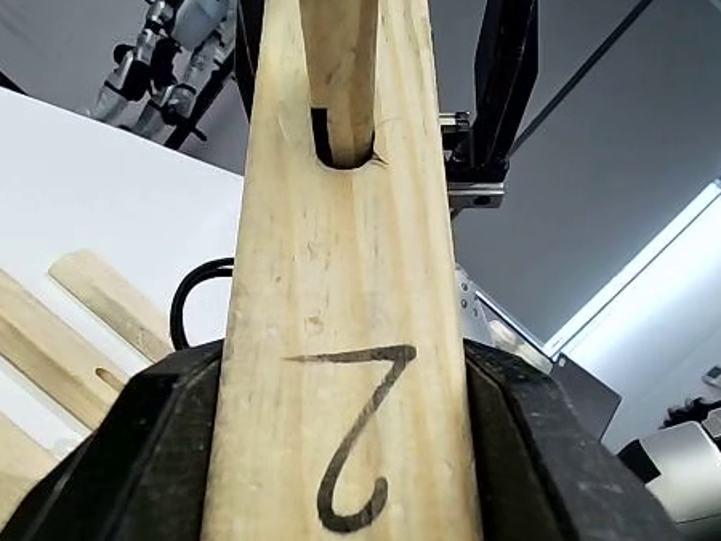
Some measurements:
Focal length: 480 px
From the camera's viewpoint, the farther of the surface at 239,300 and the surface at 39,404 is the surface at 39,404.
Straight-line distance, the surface at 149,306 to the surface at 239,300: 348 millimeters.
Seen from the camera, the surface at 180,436 lies at a depth of 67 millimeters.
The estimated distance from the surface at 39,404 to the surface at 402,388 is 255 millimeters.
As far as I can tell, the surface at 149,306 is 399 millimeters from the camera.
